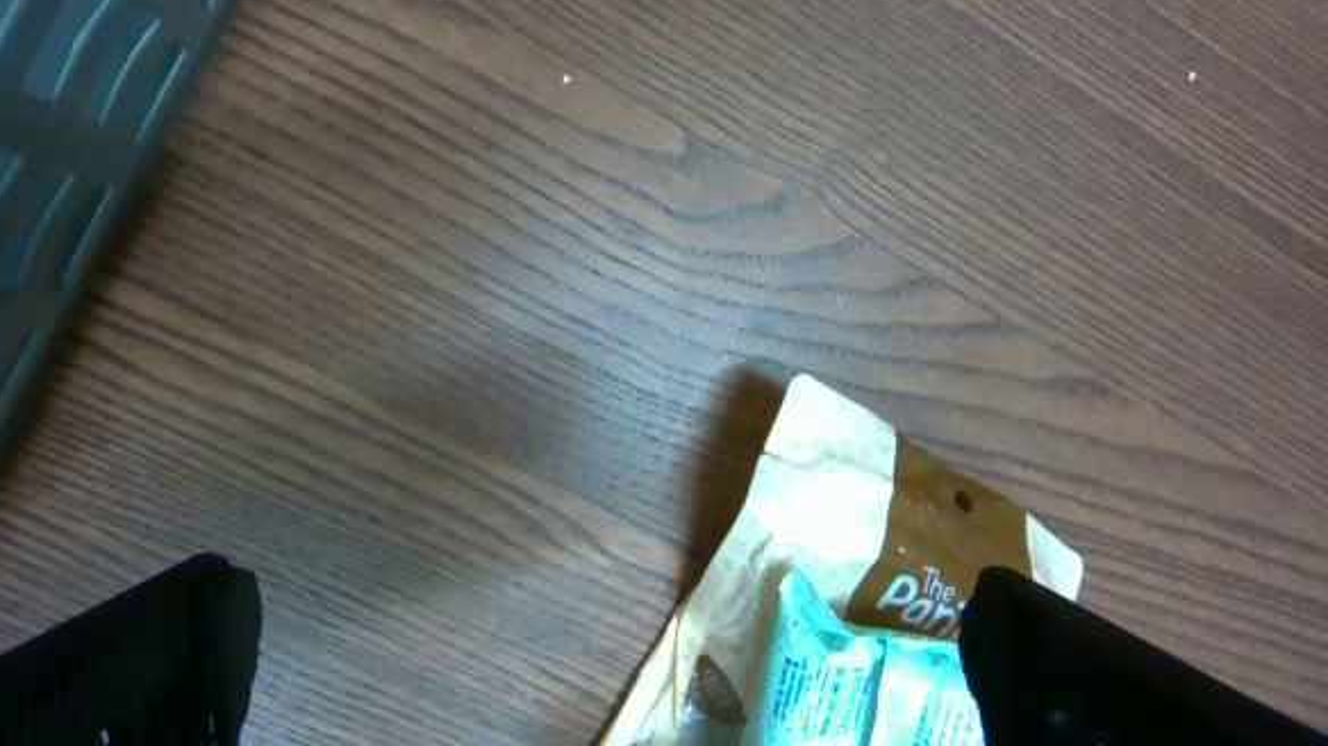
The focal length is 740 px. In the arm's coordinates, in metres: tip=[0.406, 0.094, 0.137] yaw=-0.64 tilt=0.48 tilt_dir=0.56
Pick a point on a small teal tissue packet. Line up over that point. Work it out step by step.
Small teal tissue packet: at (860, 690)
Spot straight below the gripper: (513, 439)
Error right in the image: about 0.089 m
Error up in the image: about -0.061 m
Image right, in the arm's axes = (cos(yaw), sin(yaw)) = (cos(-0.64), sin(-0.64)) = (0.802, -0.597)
Image up, in the arm's axes = (-sin(yaw), cos(yaw)) = (0.597, 0.802)
Move = error right * image right + error up * image up = 0.089 * (0.802, -0.597) + (-0.061) * (0.597, 0.802) = (0.035, -0.102) m
Target = tip + move = (0.406, 0.094) + (0.035, -0.102) = (0.441, -0.008) m
Distance to move = sqrt(0.035^2 + (-0.102)^2) = 0.108 m
Already lined up (within 0.02 m)? 0.108 >= 0.02, so no
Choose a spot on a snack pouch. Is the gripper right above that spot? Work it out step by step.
Snack pouch: at (860, 517)
Spot straight below the gripper: (513, 439)
Error right in the image: about 0.099 m
Error up in the image: about -0.020 m
Image right, in the arm's axes = (cos(yaw), sin(yaw)) = (cos(-0.64), sin(-0.64)) = (0.802, -0.597)
Image up, in the arm's axes = (-sin(yaw), cos(yaw)) = (0.597, 0.802)
Move = error right * image right + error up * image up = 0.099 * (0.802, -0.597) + (-0.020) * (0.597, 0.802) = (0.067, -0.075) m
Target = tip + move = (0.406, 0.094) + (0.067, -0.075) = (0.473, 0.019) m
Distance to move = sqrt(0.067^2 + (-0.075)^2) = 0.101 m
Lined up (within 0.02 m)? 0.101 >= 0.02, so no
